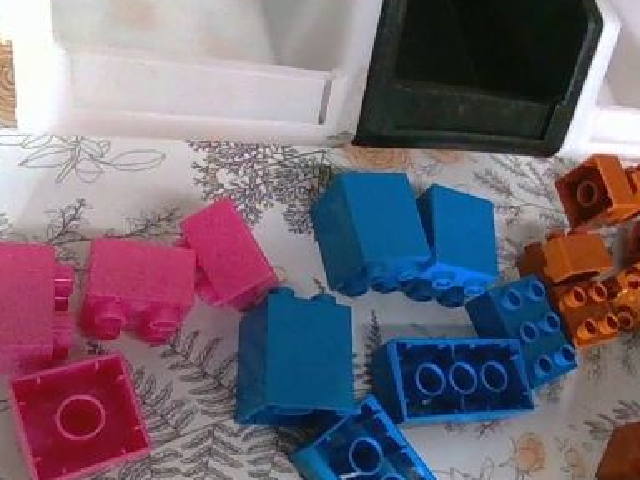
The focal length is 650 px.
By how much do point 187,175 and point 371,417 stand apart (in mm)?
119

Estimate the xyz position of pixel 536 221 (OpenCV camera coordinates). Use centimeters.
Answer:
(11.6, -1.0, 33.9)

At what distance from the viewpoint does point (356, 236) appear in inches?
9.77

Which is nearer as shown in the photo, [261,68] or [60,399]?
[60,399]

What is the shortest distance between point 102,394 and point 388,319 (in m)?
0.121

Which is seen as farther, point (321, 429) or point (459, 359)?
point (459, 359)

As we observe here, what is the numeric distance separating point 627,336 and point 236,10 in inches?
10.14

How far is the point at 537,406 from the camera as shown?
28.7 cm

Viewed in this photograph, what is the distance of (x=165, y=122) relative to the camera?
0.768 feet

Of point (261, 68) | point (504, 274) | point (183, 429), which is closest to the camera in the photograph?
point (183, 429)

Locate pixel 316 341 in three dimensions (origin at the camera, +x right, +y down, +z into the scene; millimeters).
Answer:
(-1, 35, 221)

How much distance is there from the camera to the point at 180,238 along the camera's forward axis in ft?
0.752

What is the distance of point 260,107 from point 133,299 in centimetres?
8.8

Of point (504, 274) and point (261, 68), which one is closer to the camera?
point (261, 68)

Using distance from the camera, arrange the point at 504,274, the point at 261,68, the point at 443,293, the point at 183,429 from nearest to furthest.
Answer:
the point at 183,429 → the point at 261,68 → the point at 443,293 → the point at 504,274

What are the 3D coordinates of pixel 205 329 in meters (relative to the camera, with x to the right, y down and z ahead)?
(-0.041, 0.033, 0.240)

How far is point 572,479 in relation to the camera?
0.908 ft

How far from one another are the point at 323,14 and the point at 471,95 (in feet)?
0.241

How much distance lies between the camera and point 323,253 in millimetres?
272

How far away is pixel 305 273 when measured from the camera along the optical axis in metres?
0.267

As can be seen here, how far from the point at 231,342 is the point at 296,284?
38 millimetres

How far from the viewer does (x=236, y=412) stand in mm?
228

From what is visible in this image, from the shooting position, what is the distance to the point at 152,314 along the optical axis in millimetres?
210
